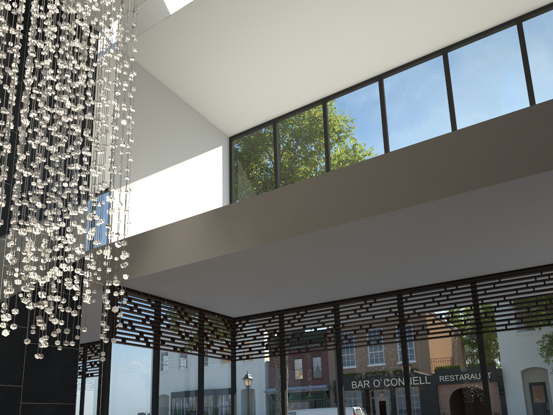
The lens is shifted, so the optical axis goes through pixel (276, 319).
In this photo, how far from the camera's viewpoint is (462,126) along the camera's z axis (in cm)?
579

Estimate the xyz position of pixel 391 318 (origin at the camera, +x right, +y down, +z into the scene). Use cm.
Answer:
(144, -2, 583)

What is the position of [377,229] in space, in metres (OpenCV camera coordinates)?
(0.85, -0.76, 3.92)

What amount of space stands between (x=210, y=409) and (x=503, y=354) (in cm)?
377

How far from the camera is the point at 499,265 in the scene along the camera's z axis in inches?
195

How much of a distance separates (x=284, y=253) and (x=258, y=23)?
3193 mm

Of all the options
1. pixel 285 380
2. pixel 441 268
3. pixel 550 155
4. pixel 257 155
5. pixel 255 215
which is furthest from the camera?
pixel 257 155

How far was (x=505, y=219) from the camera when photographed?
12.4 ft

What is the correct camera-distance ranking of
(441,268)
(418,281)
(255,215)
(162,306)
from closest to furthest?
(255,215)
(441,268)
(418,281)
(162,306)

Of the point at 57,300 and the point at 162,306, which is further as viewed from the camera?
the point at 162,306

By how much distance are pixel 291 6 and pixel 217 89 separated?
1695mm

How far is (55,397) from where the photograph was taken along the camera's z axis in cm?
454

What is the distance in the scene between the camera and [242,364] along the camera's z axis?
6.94 meters

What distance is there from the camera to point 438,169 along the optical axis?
3.45m

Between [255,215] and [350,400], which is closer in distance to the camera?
[255,215]

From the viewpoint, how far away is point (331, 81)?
6.62m

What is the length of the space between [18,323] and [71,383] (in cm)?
78

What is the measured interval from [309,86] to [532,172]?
448cm

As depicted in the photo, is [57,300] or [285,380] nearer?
[57,300]

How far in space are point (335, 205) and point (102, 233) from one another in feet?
9.37

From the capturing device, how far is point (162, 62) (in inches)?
243

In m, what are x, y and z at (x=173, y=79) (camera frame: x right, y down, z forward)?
(-1.43, -3.34, 6.48)

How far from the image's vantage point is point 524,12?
18.3 ft
